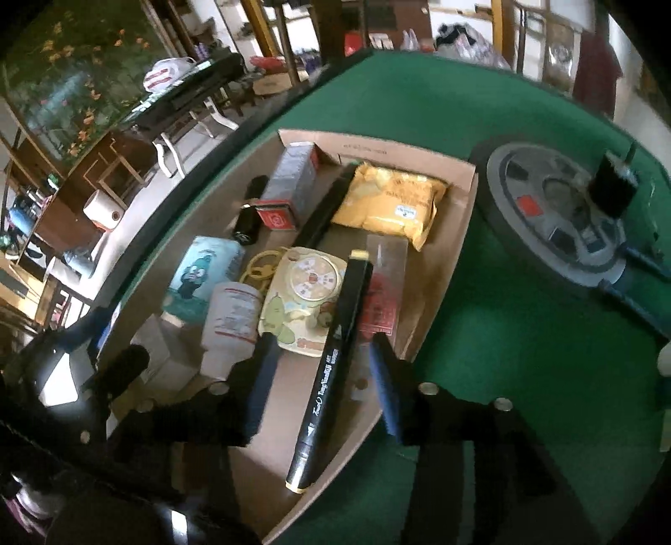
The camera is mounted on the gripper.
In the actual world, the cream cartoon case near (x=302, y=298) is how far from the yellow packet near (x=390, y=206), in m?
Estimated: 0.085 meters.
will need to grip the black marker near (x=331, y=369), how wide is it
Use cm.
I'd say 1.5 centimeters.
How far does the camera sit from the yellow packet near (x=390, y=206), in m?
About 0.167 meters.
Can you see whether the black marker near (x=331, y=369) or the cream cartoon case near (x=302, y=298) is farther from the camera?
The cream cartoon case is further away.
